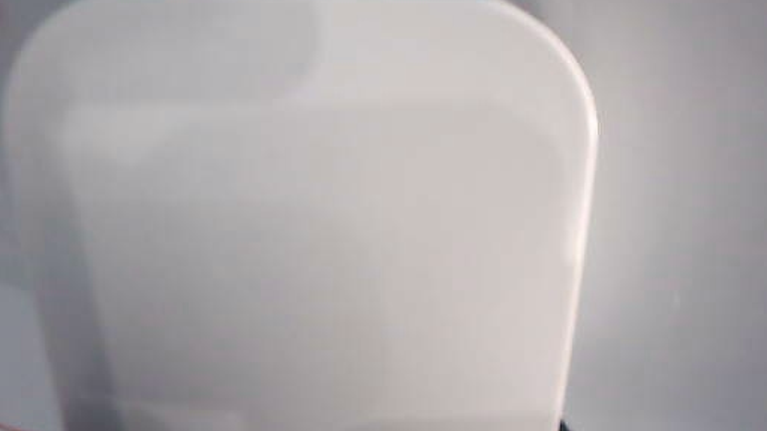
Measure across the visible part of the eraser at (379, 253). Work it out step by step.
True span ~ 6.3 cm
Edges: (26, 253), (583, 253)
Span in pixels = 583 - 26 = 557 px
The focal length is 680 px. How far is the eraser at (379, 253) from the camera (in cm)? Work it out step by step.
Depth = focal length * true span / span in pixels = 680 * 6.3 / 557 = 7.7 cm
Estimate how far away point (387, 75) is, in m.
0.073
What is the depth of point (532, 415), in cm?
8.5
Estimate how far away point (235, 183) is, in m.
0.075
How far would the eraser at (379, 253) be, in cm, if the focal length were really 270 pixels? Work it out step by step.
Depth = focal length * true span / span in pixels = 270 * 6.3 / 557 = 3.1 cm
